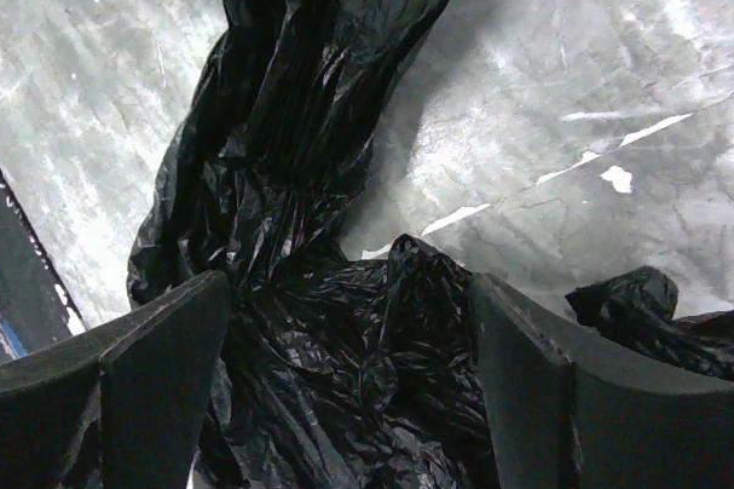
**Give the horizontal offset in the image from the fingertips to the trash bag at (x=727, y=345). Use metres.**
Right by 0.094 m

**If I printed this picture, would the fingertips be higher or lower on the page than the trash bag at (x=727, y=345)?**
Higher

